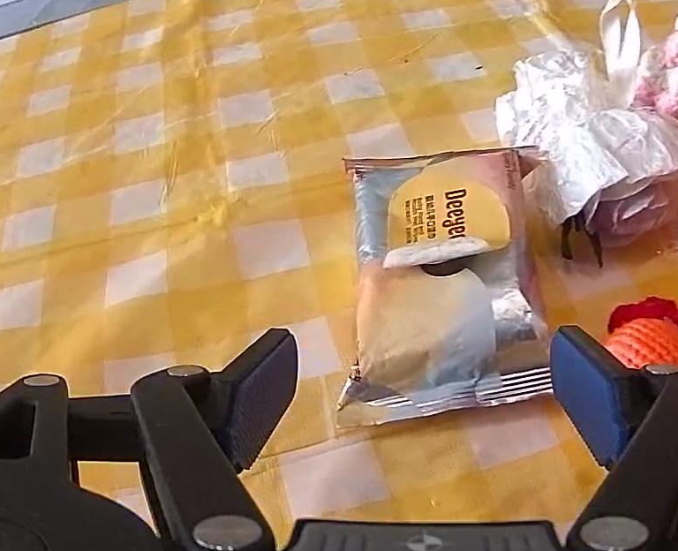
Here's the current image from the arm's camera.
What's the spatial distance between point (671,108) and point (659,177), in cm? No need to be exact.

5 cm

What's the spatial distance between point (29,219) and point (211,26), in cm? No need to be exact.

19 cm

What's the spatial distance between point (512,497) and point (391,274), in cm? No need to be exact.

9 cm

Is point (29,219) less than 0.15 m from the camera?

no

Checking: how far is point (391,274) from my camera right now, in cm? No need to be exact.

24 cm

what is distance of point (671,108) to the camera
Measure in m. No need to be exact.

0.26 m

